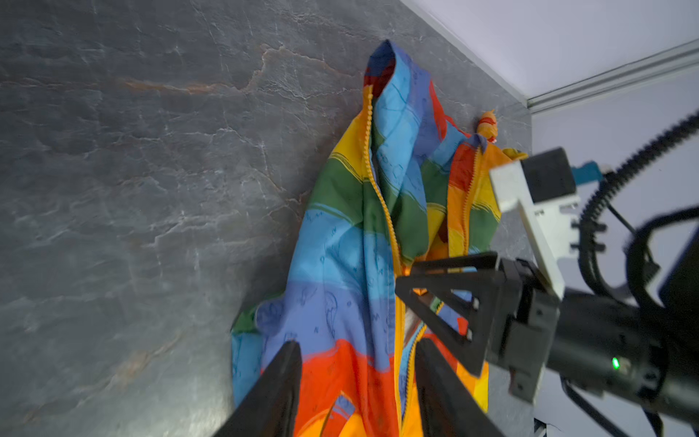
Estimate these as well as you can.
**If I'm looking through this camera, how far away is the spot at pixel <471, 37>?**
421 mm

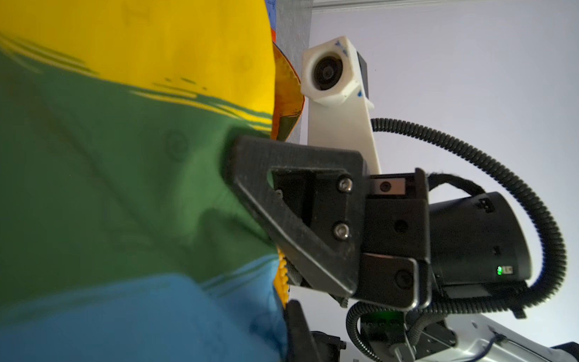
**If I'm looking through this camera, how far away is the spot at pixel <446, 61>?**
643 mm

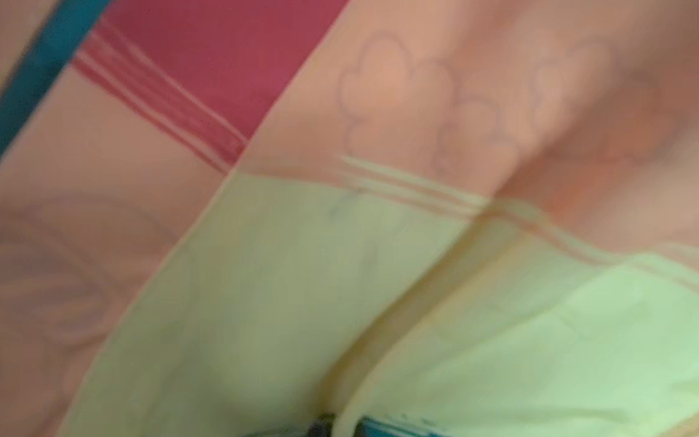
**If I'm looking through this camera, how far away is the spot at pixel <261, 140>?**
72 mm

